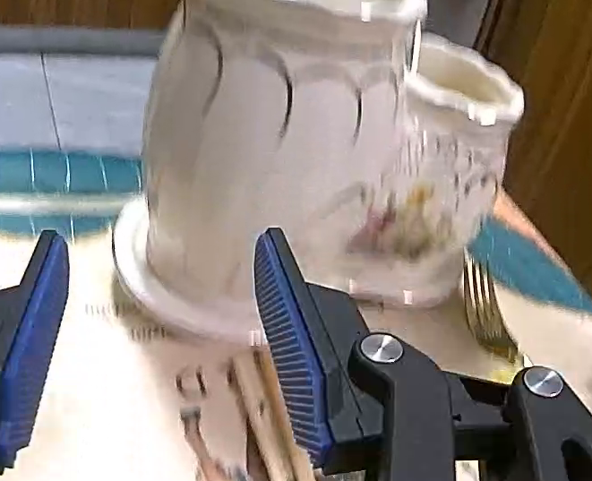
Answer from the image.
(1) Could you check which is nearer to the camera, the spot at 62,186 or the white ceramic double-cup utensil holder at 280,118?
Solution: The white ceramic double-cup utensil holder at 280,118.
(2) how far past the spot at 544,390 is the spot at 345,107, depth-wise
Solution: Around 3.3 inches.
(3) How far off is the white ceramic double-cup utensil holder at 280,118 from the spot at 246,386?
Solution: Around 4.5 inches.
(4) Does the spot at 82,44 or the spot at 4,477 sit farther from the camera?
Solution: The spot at 82,44.
(5) Please report the distance between the lens and the spot at 132,279.
Solution: Around 8.6 inches.
(6) What's the distance to the spot at 246,386 from the camera position?
Solution: Around 8.8 inches.
